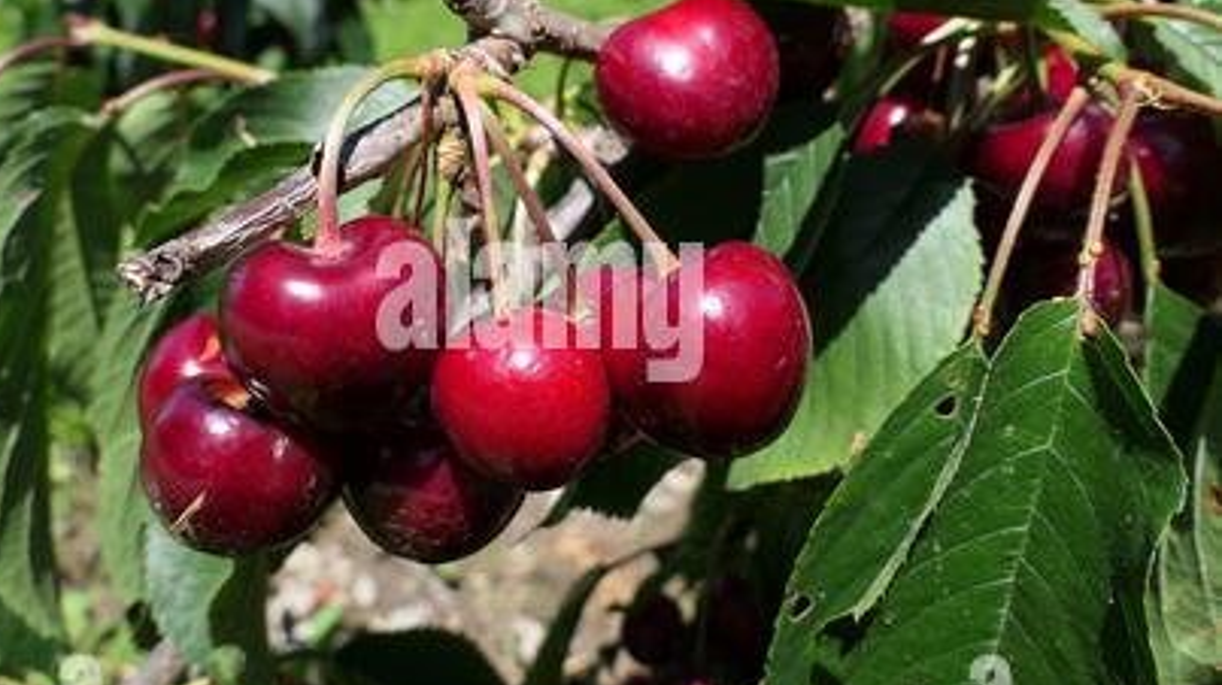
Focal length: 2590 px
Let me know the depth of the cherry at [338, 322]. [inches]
Roughly 10.6in.

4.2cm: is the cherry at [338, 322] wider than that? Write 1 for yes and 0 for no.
0

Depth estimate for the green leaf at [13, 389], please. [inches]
Roughly 16.0in.

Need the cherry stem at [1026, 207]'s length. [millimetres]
Roughly 32mm.

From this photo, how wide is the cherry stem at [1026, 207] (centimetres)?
Roughly 0.2cm.

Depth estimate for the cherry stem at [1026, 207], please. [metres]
Roughly 0.311m.

